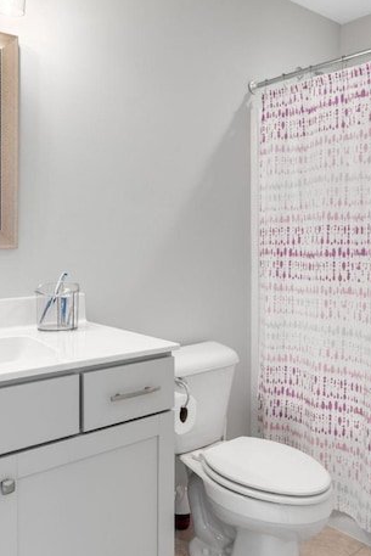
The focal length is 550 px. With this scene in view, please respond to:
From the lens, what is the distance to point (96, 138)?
1.98 meters

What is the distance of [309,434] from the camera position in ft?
7.53

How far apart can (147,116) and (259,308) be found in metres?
0.98

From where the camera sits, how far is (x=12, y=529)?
45.4 inches

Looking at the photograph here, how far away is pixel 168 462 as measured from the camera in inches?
58.5

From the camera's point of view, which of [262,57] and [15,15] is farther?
[262,57]

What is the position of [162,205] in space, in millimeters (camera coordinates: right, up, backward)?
(-95, 277, -2181)

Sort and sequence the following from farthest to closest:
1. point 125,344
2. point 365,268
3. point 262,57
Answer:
point 262,57, point 365,268, point 125,344

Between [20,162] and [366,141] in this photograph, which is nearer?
[20,162]

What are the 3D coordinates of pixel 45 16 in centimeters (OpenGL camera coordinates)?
(-46, 84, -183)

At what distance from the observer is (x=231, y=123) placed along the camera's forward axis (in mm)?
2448

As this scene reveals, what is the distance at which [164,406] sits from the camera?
148cm

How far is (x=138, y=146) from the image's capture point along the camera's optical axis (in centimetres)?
210

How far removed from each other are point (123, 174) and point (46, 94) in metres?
0.38

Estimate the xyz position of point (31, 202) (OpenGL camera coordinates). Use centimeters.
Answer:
(-51, 24, -180)

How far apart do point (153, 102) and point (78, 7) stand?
412mm

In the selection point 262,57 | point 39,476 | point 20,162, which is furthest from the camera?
point 262,57

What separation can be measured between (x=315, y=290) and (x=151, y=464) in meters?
1.14

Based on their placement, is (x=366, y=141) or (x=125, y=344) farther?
(x=366, y=141)

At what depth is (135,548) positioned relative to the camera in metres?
1.40

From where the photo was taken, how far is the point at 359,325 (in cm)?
213

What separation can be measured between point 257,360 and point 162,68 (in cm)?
130

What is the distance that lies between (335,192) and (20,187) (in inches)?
47.4
